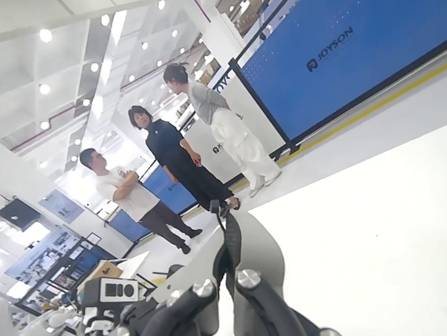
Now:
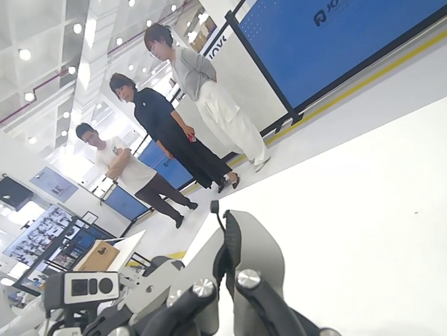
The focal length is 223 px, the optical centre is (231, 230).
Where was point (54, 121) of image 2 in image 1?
[65, 147]
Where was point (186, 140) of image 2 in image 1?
[192, 165]
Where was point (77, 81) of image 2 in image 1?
[90, 112]
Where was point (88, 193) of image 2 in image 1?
[93, 215]
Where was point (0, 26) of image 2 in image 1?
[24, 64]
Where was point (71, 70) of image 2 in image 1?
[86, 102]
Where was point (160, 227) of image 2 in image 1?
[163, 248]
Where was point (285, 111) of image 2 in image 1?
[283, 142]
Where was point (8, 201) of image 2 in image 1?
[15, 222]
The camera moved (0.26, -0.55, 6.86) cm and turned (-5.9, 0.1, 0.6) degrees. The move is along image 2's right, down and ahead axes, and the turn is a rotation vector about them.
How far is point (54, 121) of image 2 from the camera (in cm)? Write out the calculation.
Same point in image 1: (65, 147)
Lens distortion: too large to triangulate
Depth ≈ 435.8 cm
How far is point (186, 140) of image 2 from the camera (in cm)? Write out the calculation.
Same point in image 1: (192, 165)
Lens distortion: small
Corrected for the turn = (192, 165) rotated by (5.9, -0.1, -0.6) degrees = (189, 140)
Parallax in x = 189 - 186 = 3 px, too small to triangulate
Depth ≈ 231.5 cm
